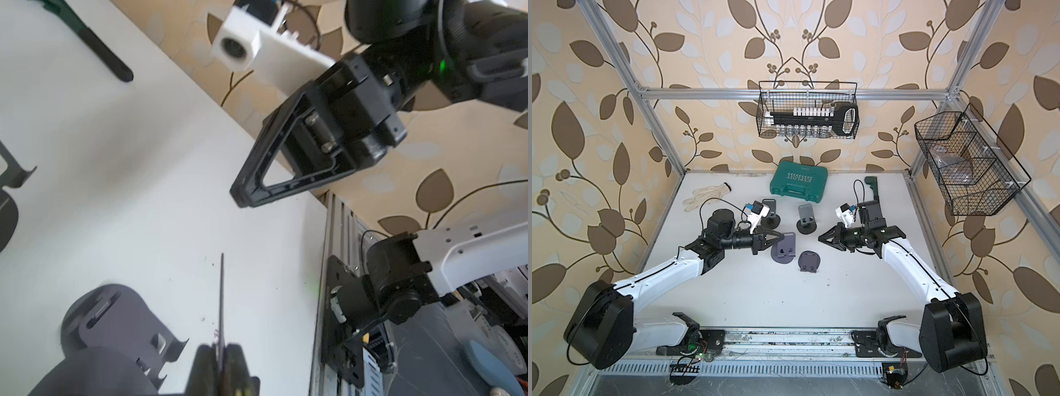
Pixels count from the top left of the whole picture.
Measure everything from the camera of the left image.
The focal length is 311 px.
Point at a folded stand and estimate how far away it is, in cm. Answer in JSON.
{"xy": [118, 325], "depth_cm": 27.0}
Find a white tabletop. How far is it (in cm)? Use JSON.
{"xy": [136, 124], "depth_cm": 46.6}
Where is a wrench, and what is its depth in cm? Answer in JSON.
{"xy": [64, 17], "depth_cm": 50.0}
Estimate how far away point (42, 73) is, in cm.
41.2
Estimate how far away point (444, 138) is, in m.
0.62
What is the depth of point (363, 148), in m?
0.21
